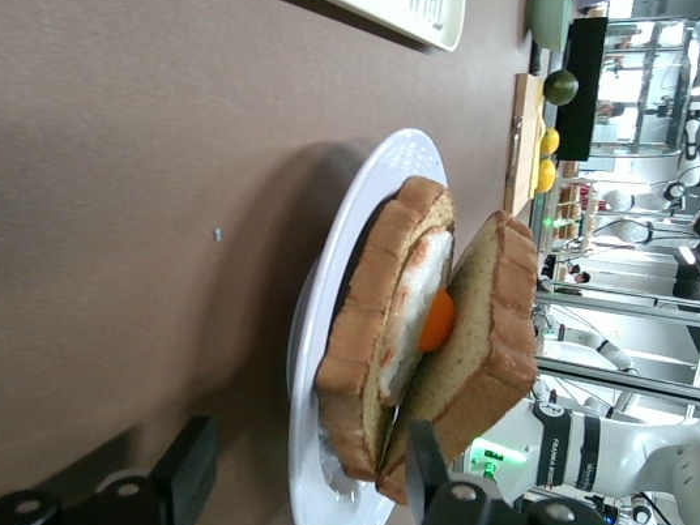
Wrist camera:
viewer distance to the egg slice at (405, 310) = 216mm
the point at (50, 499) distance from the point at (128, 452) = 39mm
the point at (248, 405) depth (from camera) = 203mm
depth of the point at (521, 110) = 814mm
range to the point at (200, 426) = 147mm
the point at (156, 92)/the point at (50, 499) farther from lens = the point at (156, 92)
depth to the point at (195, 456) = 135mm
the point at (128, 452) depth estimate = 147mm
